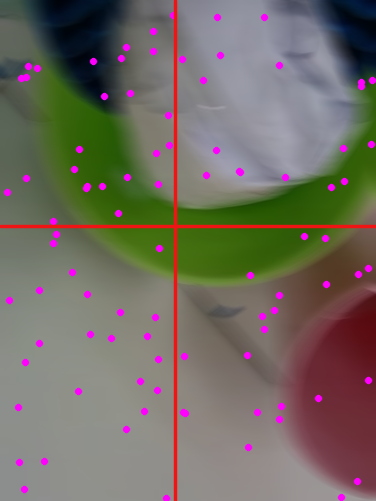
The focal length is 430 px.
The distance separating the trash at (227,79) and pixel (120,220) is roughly 0.155 meters.
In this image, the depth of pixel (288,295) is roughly 0.280 meters.
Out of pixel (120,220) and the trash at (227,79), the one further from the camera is pixel (120,220).
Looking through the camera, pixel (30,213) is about 0.329 meters away.
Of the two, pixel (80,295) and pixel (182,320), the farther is pixel (182,320).
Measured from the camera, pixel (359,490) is 0.256 meters away.
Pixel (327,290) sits 0.230 meters from the camera.
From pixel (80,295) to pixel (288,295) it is 0.150 meters.
